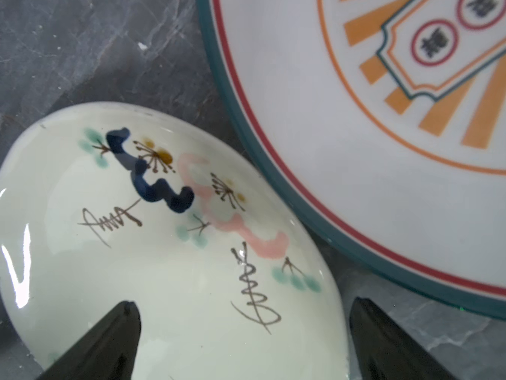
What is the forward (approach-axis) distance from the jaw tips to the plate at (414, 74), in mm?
approx. 30 millimetres

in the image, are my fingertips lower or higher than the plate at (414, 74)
lower

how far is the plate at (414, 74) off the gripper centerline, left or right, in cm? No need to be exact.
right: 6 centimetres

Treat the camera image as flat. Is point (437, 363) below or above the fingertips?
below

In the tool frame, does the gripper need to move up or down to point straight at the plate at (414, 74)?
up

